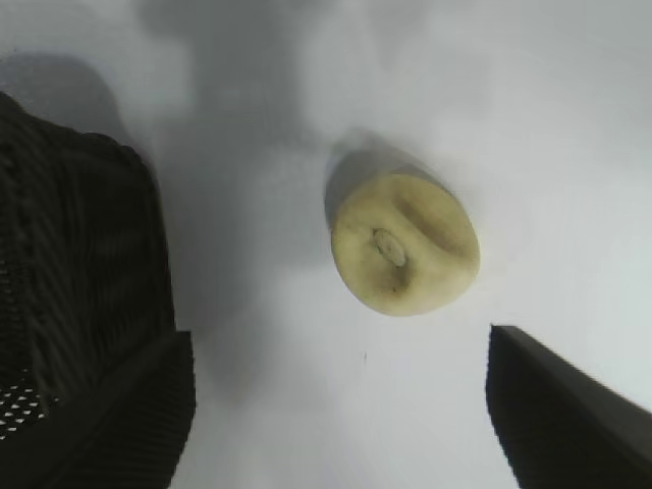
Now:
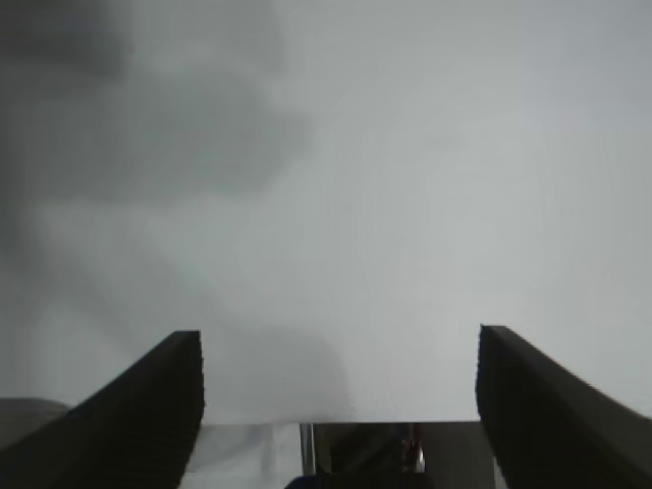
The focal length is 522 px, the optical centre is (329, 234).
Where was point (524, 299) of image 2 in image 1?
out of view
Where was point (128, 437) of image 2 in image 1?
on the gripper
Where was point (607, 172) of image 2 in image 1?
out of view
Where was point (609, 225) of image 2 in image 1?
out of view
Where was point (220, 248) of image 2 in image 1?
out of view
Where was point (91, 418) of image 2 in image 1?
on the gripper
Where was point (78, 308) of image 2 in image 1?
out of view
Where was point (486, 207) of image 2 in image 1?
out of view
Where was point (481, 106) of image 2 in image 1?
out of view
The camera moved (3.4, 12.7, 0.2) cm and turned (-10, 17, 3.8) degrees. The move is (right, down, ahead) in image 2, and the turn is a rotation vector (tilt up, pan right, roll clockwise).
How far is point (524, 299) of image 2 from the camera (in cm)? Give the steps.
Match in image 1: out of view, so can't triangulate
Estimated depth ≈ 32.4 cm
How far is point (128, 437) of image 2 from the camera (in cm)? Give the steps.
Match in image 1: it moves with the camera, so can't triangulate
Estimated depth ≈ 8.3 cm
